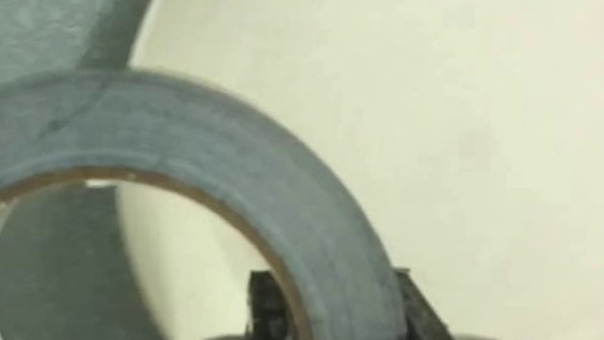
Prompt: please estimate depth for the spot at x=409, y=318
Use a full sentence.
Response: The spot at x=409, y=318 has a depth from the camera of 14.9 centimeters.

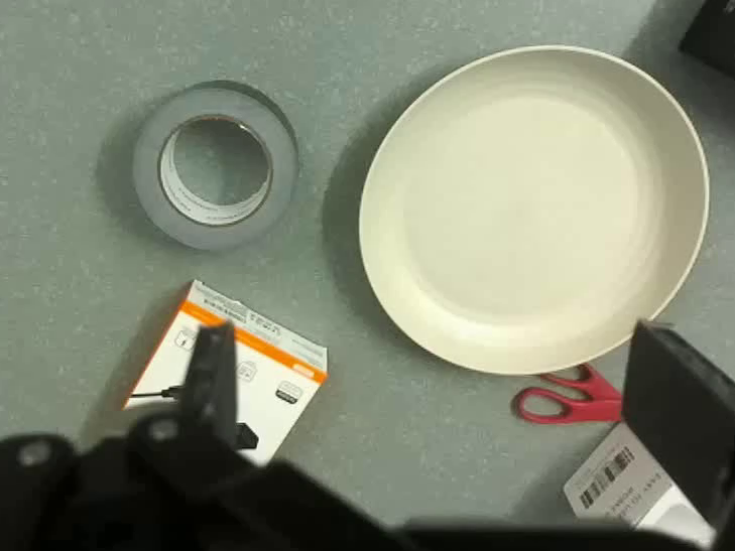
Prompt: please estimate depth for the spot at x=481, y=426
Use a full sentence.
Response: The spot at x=481, y=426 has a depth from the camera of 66.7 centimeters.

